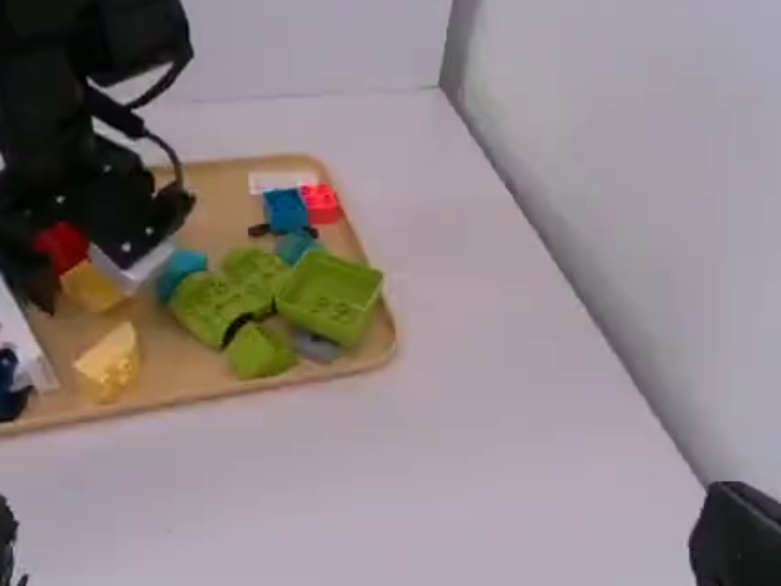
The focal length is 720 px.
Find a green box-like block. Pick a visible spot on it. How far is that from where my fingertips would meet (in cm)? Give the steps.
Where the fingertips would meet: pixel (358, 526), depth: about 9.5 cm
Green box-like block: pixel (328, 294), depth: about 54.0 cm
Ahead = object depth - fingertip depth = 54.0 - 9.5 = 44.5 cm
Right of the fingertips: about -2.0 cm
Down from the fingertips: about -1.0 cm
Straight-line distance = sqrt(ahead^2 + right^2 + down^2) = sqrt(44.5^2 + (-2.0)^2 + (-1.0)^2) = 44.6 cm
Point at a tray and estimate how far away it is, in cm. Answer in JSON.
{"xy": [181, 371], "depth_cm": 51.2}
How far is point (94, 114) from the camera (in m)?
0.46
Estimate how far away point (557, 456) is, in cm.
49.2
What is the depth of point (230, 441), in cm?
47.7
